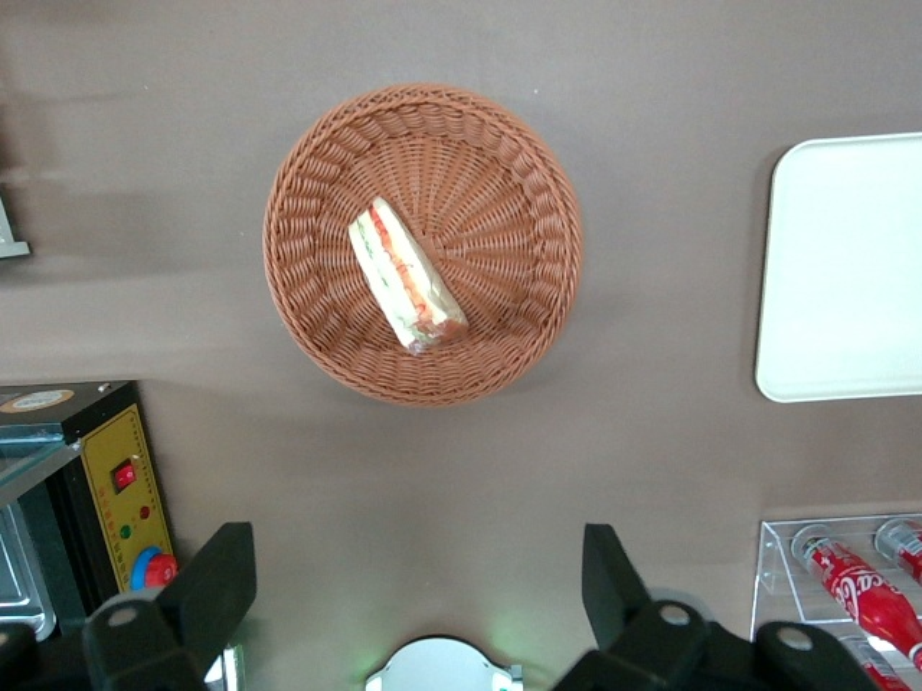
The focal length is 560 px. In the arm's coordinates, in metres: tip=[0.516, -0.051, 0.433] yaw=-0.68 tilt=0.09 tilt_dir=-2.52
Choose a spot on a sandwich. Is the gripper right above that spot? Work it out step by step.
Sandwich: at (405, 275)
Spot straight below the gripper: (458, 314)
Error right in the image ≈ -0.045 m
Error up in the image ≈ 0.036 m
Image right, in the arm's axes = (cos(yaw), sin(yaw)) = (cos(-0.68), sin(-0.68)) = (0.778, -0.629)
Image up, in the arm's axes = (-sin(yaw), cos(yaw)) = (0.629, 0.778)
Move = error right × image right + error up × image up = -0.045 × (0.778, -0.629) + 0.036 × (0.629, 0.778) = (-0.012, 0.056) m
Goal = tip + move = (0.516, -0.051) + (-0.012, 0.056) = (0.504, 0.005) m
Length of the move = √((-0.012)² + 0.056²) = 0.057 m
Lined up (within 0.02 m)? 0.057 ≥ 0.02, so no
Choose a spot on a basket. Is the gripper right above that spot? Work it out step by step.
Basket: at (504, 160)
Spot straight below the gripper: (458, 314)
Error right in the image ≈ 0.044 m
Error up in the image ≈ 0.133 m
Image right, in the arm's axes = (cos(yaw), sin(yaw)) = (cos(-0.68), sin(-0.68)) = (0.778, -0.629)
Image up, in the arm's axes = (-sin(yaw), cos(yaw)) = (0.629, 0.778)
Move = error right × image right + error up × image up = 0.044 × (0.778, -0.629) + 0.133 × (0.629, 0.778) = (0.118, 0.076) m
Goal = tip + move = (0.516, -0.051) + (0.118, 0.076) = (0.634, 0.025) m
Length of the move = √(0.118² + 0.076²) = 0.140 m
Lined up (within 0.02 m)? 0.140 ≥ 0.02, so no
